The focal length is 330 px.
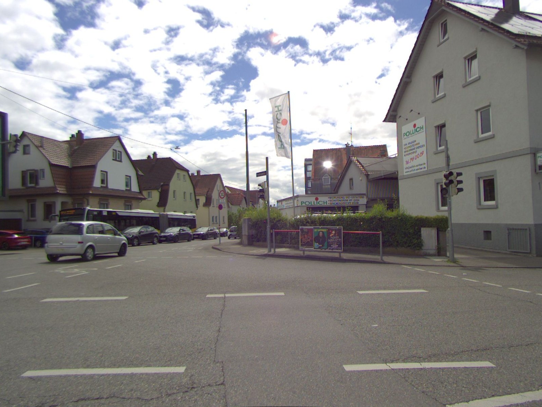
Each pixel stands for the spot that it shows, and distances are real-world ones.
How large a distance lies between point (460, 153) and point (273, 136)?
13.3 m

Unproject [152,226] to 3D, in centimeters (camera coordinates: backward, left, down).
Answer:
(-3269, 1141, 209)

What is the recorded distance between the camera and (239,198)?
7716 centimetres

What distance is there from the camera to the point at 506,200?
14.2 meters

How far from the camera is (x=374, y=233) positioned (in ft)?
45.2

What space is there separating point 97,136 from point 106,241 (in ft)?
85.8

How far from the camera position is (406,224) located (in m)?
13.5

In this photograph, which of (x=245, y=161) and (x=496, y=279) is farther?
(x=245, y=161)

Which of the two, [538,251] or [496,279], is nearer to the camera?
[496,279]

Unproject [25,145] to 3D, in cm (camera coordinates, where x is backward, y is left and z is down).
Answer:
(-3298, 2363, -535)

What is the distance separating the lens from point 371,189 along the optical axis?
2651 centimetres

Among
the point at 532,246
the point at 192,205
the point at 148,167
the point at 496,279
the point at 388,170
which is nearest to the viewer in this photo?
the point at 496,279

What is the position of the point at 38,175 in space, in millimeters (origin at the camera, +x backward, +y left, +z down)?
(-32223, 21941, -2485)

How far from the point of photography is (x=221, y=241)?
2232cm

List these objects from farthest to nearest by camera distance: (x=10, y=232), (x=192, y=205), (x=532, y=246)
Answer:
(x=192, y=205) → (x=10, y=232) → (x=532, y=246)

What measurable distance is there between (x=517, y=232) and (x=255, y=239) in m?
12.5

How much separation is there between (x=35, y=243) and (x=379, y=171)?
67.7 feet

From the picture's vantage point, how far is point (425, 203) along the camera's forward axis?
63.6 feet

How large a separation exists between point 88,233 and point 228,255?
227 inches

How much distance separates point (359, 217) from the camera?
14071 mm

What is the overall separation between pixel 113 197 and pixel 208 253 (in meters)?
25.6

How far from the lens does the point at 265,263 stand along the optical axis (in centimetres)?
1128

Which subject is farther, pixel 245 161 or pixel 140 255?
pixel 245 161
